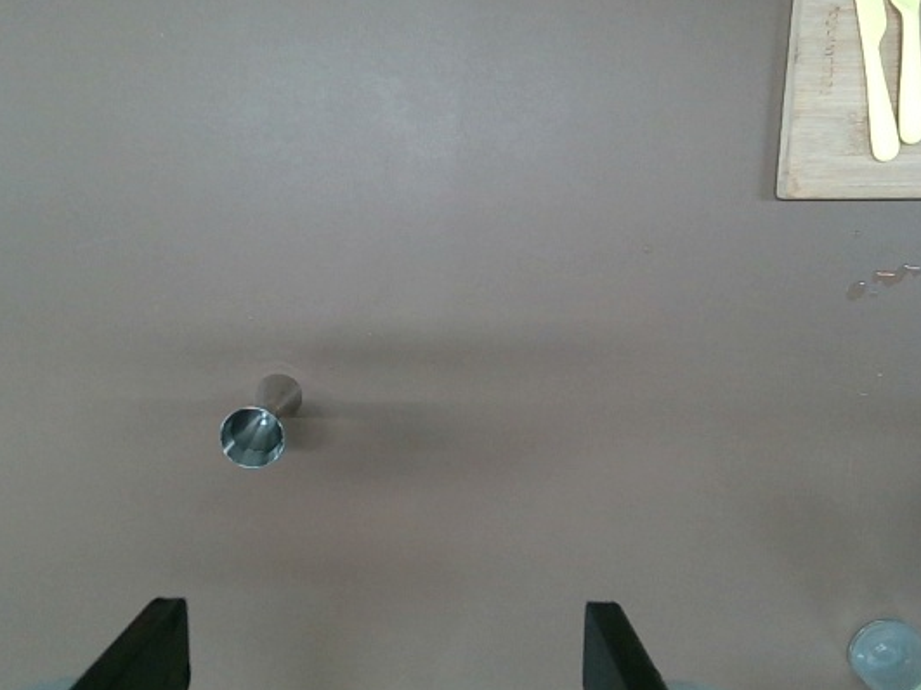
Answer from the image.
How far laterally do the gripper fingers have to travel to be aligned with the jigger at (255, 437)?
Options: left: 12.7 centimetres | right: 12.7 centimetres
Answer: left: 12.7 centimetres
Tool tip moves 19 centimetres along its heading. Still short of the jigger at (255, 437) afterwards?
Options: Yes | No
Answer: Yes
